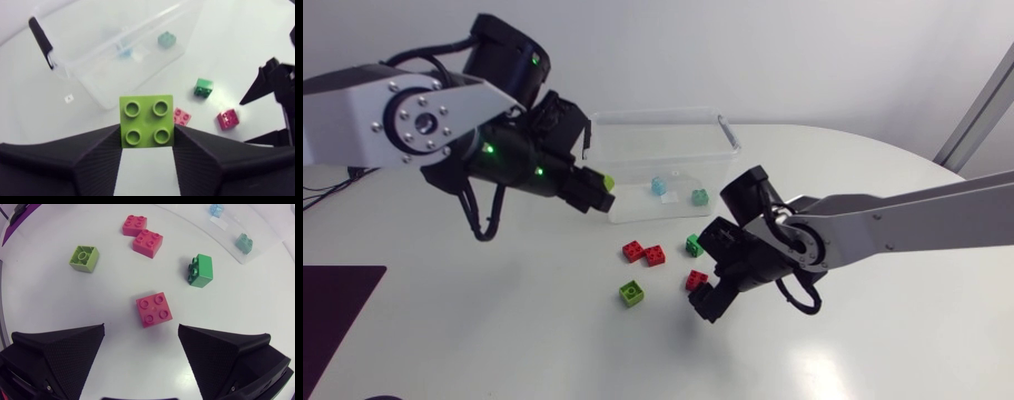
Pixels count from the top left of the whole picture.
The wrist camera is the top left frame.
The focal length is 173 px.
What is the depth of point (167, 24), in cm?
24.1
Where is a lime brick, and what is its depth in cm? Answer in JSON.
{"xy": [148, 119], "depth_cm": 10.2}
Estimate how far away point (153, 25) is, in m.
0.198
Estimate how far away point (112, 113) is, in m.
0.319
